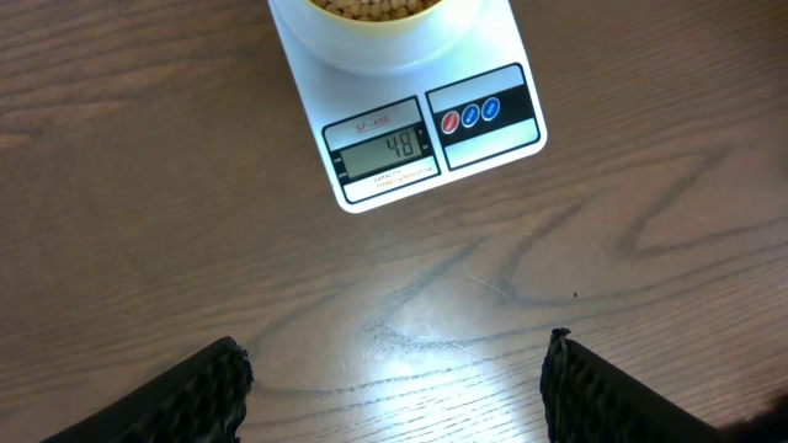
Question: is the scale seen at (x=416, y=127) left of the jaws
Write 1 for yes and 0 for no.
Answer: 0

Question: What's the approach-axis offset to the display from the fingertips (meters)?
Answer: 0.194

Question: If the gripper moves 0.09 m in the direction it points, is it still short of the scale, or not? Write 1 for yes and 0 for no.
Answer: 1

